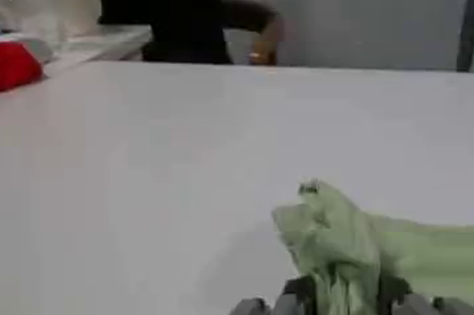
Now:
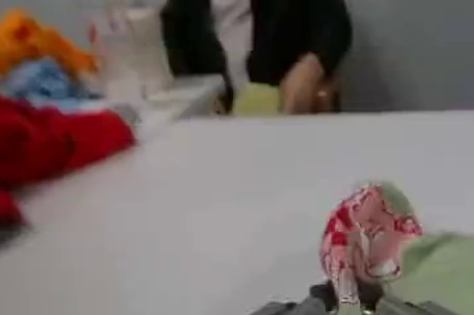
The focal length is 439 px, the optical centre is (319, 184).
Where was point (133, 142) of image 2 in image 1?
[42, 76]
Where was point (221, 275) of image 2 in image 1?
[98, 189]
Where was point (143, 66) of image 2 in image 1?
[62, 5]
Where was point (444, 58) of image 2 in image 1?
[386, 33]
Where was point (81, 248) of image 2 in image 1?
out of view
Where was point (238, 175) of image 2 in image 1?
[139, 111]
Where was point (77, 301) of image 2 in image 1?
out of view
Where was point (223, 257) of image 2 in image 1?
[104, 175]
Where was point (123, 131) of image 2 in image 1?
[31, 64]
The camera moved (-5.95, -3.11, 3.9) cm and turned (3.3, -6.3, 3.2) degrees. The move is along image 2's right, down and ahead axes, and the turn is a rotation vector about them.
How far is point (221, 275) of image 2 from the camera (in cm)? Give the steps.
In image 1: (98, 189)
Lens distortion: small
Corrected for the turn = (98, 189) rotated by (-3.3, 6.3, -3.2) degrees = (156, 224)
Disparity in x = 156 - 221 = -65 px
Pixels from centre = 156 - 319 = -163 px
Depth = (focal length * move right - pixels from centre * move ahead) / disparity = (439 * (-5.95) - (-163) * 3.9) / (-65) = (-2612.05 - (-635.7)) / (-65) = -1976.35 / (-65) = 30.4 cm
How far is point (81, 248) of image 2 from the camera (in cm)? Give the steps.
In image 1: out of view, so can't triangulate
Estimated depth: about 34.3 cm
